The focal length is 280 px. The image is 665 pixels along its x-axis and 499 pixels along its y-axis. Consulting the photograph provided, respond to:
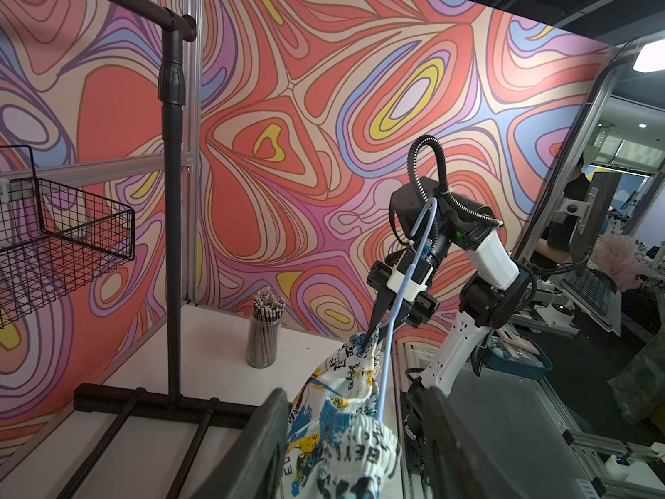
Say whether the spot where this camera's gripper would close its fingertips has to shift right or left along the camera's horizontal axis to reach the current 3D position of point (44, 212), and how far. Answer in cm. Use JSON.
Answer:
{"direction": "left", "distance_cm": 48.7}

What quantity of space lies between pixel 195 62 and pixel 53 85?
33.4 cm

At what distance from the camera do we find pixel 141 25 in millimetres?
605

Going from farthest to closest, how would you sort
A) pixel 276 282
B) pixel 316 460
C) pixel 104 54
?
pixel 276 282 > pixel 104 54 > pixel 316 460

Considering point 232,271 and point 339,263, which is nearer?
point 339,263

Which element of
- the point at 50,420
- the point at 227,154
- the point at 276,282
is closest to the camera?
the point at 50,420

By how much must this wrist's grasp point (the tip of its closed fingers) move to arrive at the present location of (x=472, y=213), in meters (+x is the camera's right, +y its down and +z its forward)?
(0.198, -0.099, 0.296)

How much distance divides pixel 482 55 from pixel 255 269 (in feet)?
2.81

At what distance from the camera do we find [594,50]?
2.012 feet

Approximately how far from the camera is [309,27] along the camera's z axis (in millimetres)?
680

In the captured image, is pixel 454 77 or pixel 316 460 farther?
pixel 454 77

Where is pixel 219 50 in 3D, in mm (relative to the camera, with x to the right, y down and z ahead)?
(-287, -477, 734)

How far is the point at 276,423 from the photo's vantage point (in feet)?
0.27

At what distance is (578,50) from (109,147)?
107.7cm

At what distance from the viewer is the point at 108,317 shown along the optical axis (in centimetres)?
70.7

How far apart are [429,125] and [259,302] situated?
2.039 feet

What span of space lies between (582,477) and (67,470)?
1.12 meters

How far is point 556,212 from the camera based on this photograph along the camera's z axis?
73.6cm

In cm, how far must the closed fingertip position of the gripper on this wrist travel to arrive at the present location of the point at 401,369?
86.5

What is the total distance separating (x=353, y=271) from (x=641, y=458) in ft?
3.12

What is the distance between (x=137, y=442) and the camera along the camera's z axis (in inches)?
23.07

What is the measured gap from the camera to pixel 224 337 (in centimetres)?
86.3

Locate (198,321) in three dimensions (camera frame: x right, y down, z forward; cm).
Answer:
(-41.0, 20.8, 90.3)

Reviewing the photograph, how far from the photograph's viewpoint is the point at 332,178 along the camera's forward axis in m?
0.80

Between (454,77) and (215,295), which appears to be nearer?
(454,77)

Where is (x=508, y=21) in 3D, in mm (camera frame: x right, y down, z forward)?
(416, -502, 616)

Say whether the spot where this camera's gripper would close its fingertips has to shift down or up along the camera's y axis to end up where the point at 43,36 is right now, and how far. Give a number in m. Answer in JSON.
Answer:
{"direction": "up", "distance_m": 0.355}
